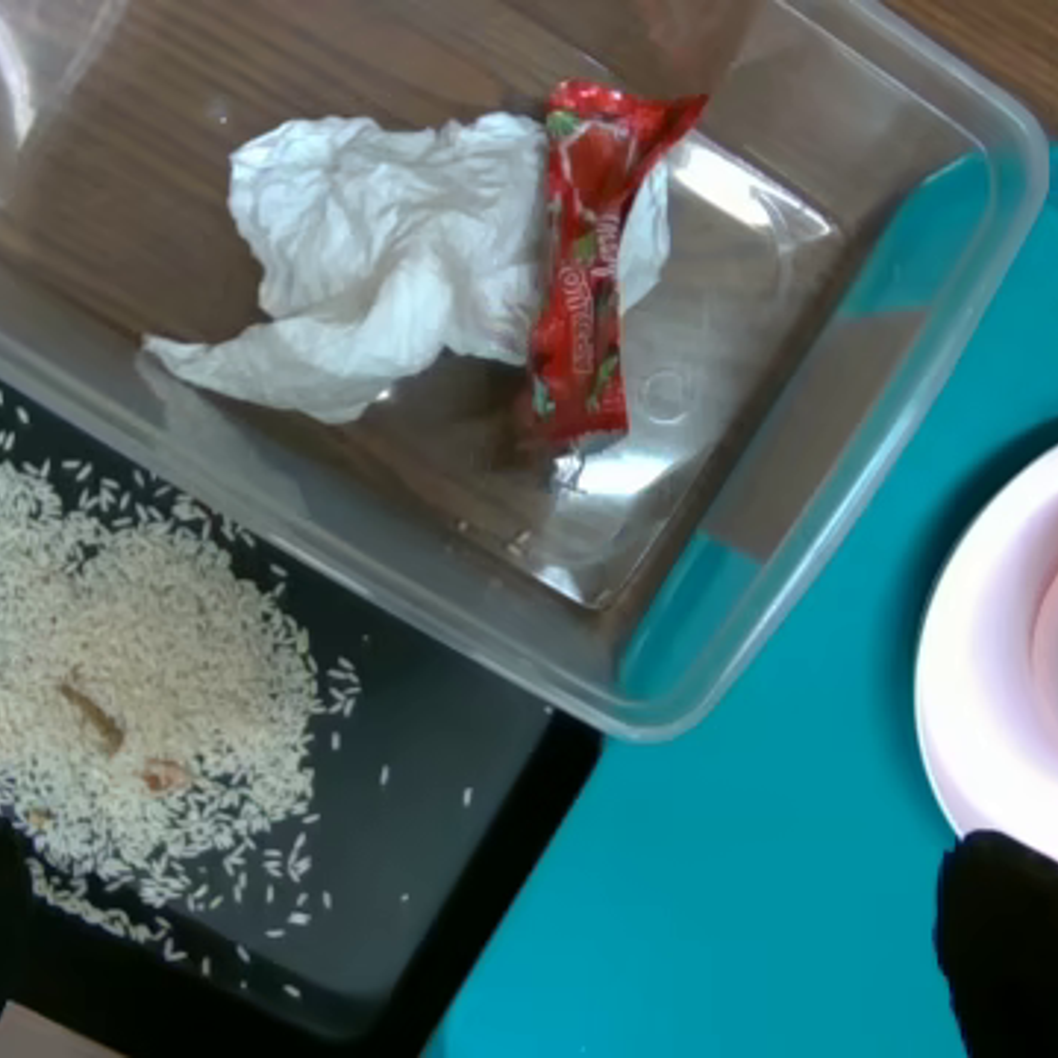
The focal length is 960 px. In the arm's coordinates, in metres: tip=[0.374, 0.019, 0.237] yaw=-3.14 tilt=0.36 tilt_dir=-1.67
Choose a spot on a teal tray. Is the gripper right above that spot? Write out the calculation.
Teal tray: at (715, 927)
Where the gripper would land: (462, 600)
Error right in the picture ≈ 0.097 m
Error up in the picture ≈ -0.137 m
Picture right, in the arm's axes = (cos(yaw), sin(yaw)) = (cos(-3.14), sin(-3.14)) = (-1.000, -0.002)
Picture up, in the arm's axes = (-sin(yaw), cos(yaw)) = (0.002, -1.000)
Move = error right * picture right + error up * picture up = 0.097 * (-1.000, -0.002) + (-0.137) * (0.002, -1.000) = (-0.097, 0.137) m
New position = tip + move = (0.374, 0.019) + (-0.097, 0.137) = (0.277, 0.156) m
Distance to move = sqrt((-0.097)^2 + 0.137^2) = 0.168 m
Lined up (within 0.02 m)? 0.168 >= 0.02, so no
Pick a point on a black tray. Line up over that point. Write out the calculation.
Black tray: at (462, 736)
Where the gripper would land: (462, 600)
Error right in the picture ≈ 0.002 m
Error up in the picture ≈ -0.064 m
Picture right, in the arm's axes = (cos(yaw), sin(yaw)) = (cos(-3.14), sin(-3.14)) = (-1.000, -0.002)
Picture up, in the arm's axes = (-sin(yaw), cos(yaw)) = (0.002, -1.000)
Move = error right * picture right + error up * picture up = 0.002 * (-1.000, -0.002) + (-0.064) * (0.002, -1.000) = (-0.002, 0.064) m
New position = tip + move = (0.374, 0.019) + (-0.002, 0.064) = (0.372, 0.083) m
Distance to move = sqrt((-0.002)^2 + 0.064^2) = 0.064 m
Lined up already (within 0.02 m)? 0.064 >= 0.02, so no
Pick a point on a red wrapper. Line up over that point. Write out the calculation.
Red wrapper: at (618, 130)
Where the gripper would land: (462, 600)
Error right in the picture ≈ 0.048 m
Error up in the picture ≈ 0.140 m
Picture right, in the arm's axes = (cos(yaw), sin(yaw)) = (cos(-3.14), sin(-3.14)) = (-1.000, -0.002)
Picture up, in the arm's axes = (-sin(yaw), cos(yaw)) = (0.002, -1.000)
Move = error right * picture right + error up * picture up = 0.048 * (-1.000, -0.002) + 0.140 * (0.002, -1.000) = (-0.048, -0.140) m
New position = tip + move = (0.374, 0.019) + (-0.048, -0.140) = (0.326, -0.121) m
Distance to move = sqrt((-0.048)^2 + (-0.140)^2) = 0.148 m
Lined up already (within 0.02 m)? 0.148 >= 0.02, so no
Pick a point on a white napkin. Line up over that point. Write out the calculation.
White napkin: at (389, 218)
Where the gripper would land: (462, 600)
Error right in the picture ≈ -0.023 m
Error up in the picture ≈ 0.106 m
Picture right, in the arm's axes = (cos(yaw), sin(yaw)) = (cos(-3.14), sin(-3.14)) = (-1.000, -0.002)
Picture up, in the arm's axes = (-sin(yaw), cos(yaw)) = (0.002, -1.000)
Move = error right * picture right + error up * picture up = -0.023 * (-1.000, -0.002) + 0.106 * (0.002, -1.000) = (0.023, -0.106) m
New position = tip + move = (0.374, 0.019) + (0.023, -0.106) = (0.397, -0.087) m
Distance to move = sqrt(0.023^2 + (-0.106)^2) = 0.108 m
Lined up already (within 0.02 m)? 0.108 >= 0.02, so no
